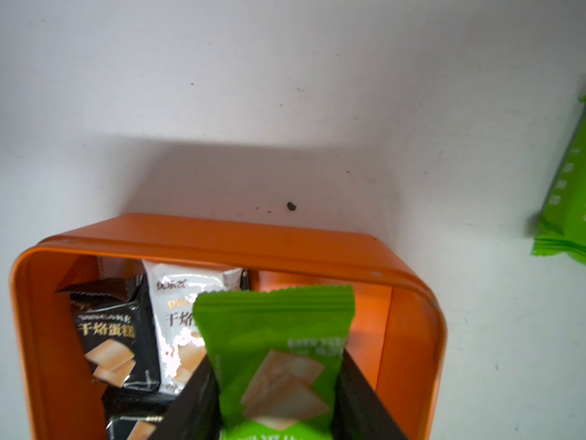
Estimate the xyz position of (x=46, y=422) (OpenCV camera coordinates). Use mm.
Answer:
(-124, 95, 114)

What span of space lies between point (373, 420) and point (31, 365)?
14.9cm

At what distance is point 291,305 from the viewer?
6.7cm

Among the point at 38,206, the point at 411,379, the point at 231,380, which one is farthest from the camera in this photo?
the point at 38,206

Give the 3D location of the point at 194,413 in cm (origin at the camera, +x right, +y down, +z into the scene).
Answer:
(-2.6, 4.7, 6.2)

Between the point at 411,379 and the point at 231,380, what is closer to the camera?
the point at 231,380

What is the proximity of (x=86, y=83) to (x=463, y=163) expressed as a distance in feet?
0.715

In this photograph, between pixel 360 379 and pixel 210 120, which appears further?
pixel 210 120

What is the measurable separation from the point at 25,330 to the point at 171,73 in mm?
137

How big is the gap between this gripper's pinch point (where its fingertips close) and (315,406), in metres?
0.026

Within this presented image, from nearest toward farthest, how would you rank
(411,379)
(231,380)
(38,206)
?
(231,380), (411,379), (38,206)

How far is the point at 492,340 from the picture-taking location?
163 millimetres

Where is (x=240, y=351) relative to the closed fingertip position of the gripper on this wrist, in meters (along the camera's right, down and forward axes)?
(-0.007, -0.016, -0.028)

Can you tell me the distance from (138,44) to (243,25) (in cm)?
5.9

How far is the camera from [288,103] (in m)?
0.136

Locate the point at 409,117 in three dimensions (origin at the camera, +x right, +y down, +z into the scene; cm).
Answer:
(6.2, -5.2, 13.8)

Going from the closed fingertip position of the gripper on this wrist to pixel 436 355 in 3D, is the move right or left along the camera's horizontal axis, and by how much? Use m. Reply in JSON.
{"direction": "right", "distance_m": 0.065}

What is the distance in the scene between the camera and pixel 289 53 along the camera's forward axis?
0.431 feet

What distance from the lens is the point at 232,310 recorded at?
65 mm

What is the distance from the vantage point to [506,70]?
0.134 m

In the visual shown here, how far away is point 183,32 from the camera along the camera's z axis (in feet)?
0.421

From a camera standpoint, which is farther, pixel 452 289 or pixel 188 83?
pixel 452 289

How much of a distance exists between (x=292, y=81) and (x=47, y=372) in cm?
18.7

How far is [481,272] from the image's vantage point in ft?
0.508

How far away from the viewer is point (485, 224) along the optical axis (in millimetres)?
150

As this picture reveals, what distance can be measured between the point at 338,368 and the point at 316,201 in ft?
0.292

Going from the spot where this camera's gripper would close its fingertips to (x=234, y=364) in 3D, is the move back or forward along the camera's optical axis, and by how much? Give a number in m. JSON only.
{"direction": "back", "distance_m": 0.027}
